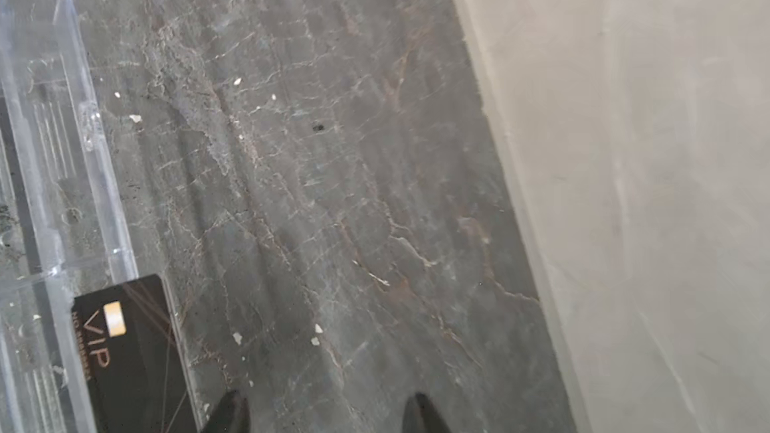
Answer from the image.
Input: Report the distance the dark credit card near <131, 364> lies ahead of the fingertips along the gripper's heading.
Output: Something like 0.053 metres.
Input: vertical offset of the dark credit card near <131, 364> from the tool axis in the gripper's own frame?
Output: It's 0.048 metres down in the gripper's frame.
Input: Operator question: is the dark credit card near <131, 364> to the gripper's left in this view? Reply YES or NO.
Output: YES.
